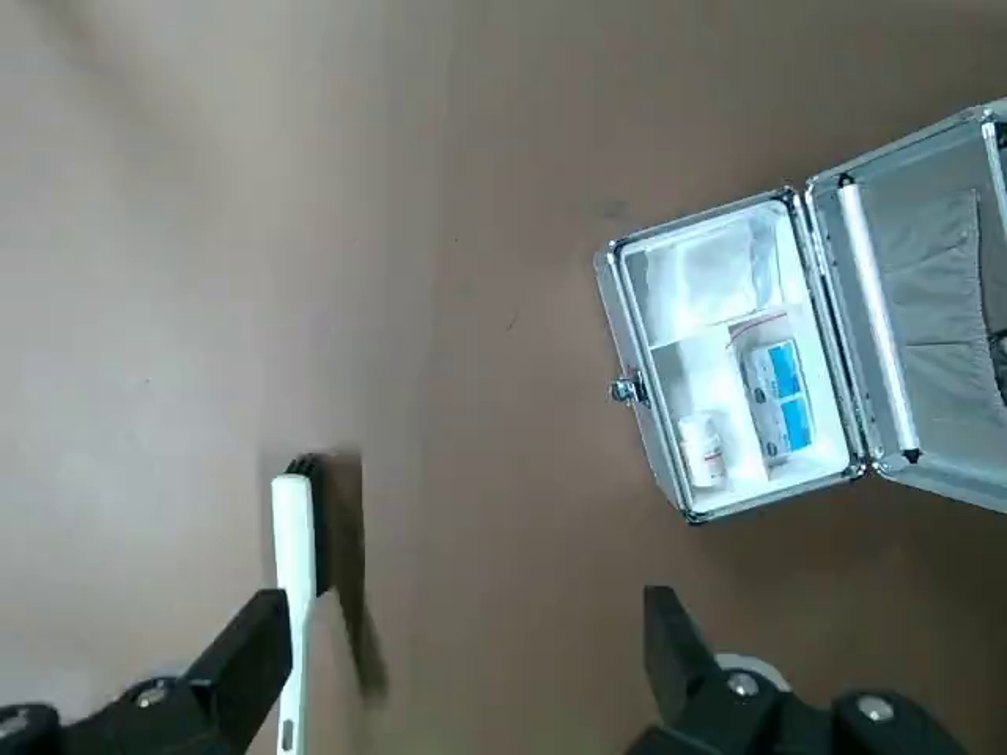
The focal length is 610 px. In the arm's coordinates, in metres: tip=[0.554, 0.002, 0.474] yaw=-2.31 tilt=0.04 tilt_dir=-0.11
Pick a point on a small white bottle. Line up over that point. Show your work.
Small white bottle: at (702, 450)
Going straight down, the gripper lands at: (509, 394)
Gap right in the picture ≈ 0.163 m
Gap up in the picture ≈ -0.037 m
Picture right, in the arm's axes = (cos(yaw), sin(yaw)) = (cos(-2.31), sin(-2.31)) = (-0.674, -0.739)
Picture up, in the arm's axes = (-sin(yaw), cos(yaw)) = (0.739, -0.674)
Move = gap right × picture right + gap up × picture up = 0.163 × (-0.674, -0.739) + (-0.037) × (0.739, -0.674) = (-0.137, -0.096) m
Goal = tip + move = (0.554, 0.002) + (-0.137, -0.096) = (0.417, -0.094) m
Length of the move = √((-0.137)² + (-0.096)²) = 0.167 m
Already lined up (within 0.02 m)? 0.167 ≥ 0.02, so no
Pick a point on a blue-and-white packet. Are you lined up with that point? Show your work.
Blue-and-white packet: at (778, 397)
Going straight down, the gripper lands at: (509, 394)
Gap right in the picture ≈ 0.232 m
Gap up in the picture ≈ 0.006 m
Picture right, in the arm's axes = (cos(yaw), sin(yaw)) = (cos(-2.31), sin(-2.31)) = (-0.674, -0.739)
Picture up, in the arm's axes = (-sin(yaw), cos(yaw)) = (0.739, -0.674)
Move = gap right × picture right + gap up × picture up = 0.232 × (-0.674, -0.739) + 0.006 × (0.739, -0.674) = (-0.152, -0.175) m
Goal = tip + move = (0.554, 0.002) + (-0.152, -0.175) = (0.402, -0.173) m
Length of the move = √((-0.152)² + (-0.175)²) = 0.232 m
Lined up (within 0.02 m)? 0.232 ≥ 0.02, so no
